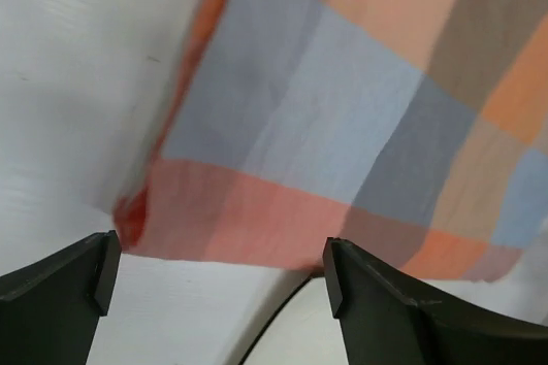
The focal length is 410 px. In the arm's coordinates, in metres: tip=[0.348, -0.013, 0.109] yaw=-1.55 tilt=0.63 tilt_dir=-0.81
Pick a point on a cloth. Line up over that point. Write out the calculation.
Cloth: pixel (369, 98)
Where the gripper would land: (151, 167)
Offset right in the image ≈ 0.148 m
Offset up in the image ≈ 0.022 m
Image right, in the arm's axes = (cos(yaw), sin(yaw)) = (cos(-1.55), sin(-1.55)) = (0.021, -1.000)
Image up, in the arm's axes = (-sin(yaw), cos(yaw)) = (1.000, 0.021)
Move = offset right × image right + offset up × image up = 0.148 × (0.021, -1.000) + 0.022 × (1.000, 0.021) = (0.025, -0.148) m
New position = tip + move = (0.348, -0.013) + (0.025, -0.148) = (0.373, -0.161) m
Length of the move = √(0.025² + (-0.148)²) = 0.150 m
Lined up before the move (within 0.02 m)? 0.150 ≥ 0.02, so no
